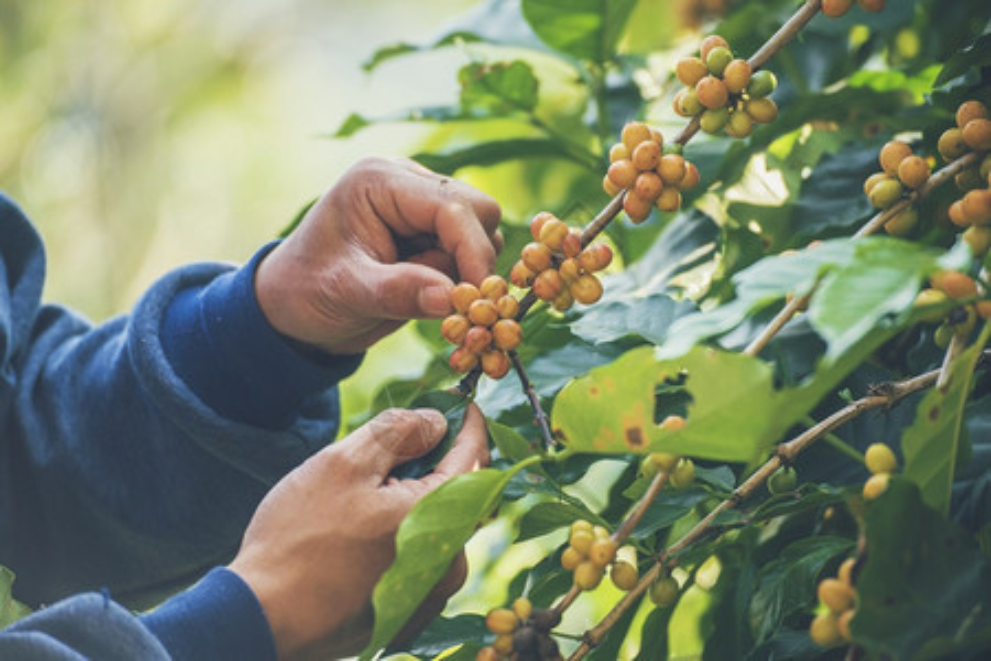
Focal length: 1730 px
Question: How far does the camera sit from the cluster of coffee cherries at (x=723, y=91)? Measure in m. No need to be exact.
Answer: roughly 0.84 metres

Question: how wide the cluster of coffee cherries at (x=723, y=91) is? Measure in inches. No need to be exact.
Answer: roughly 2 inches

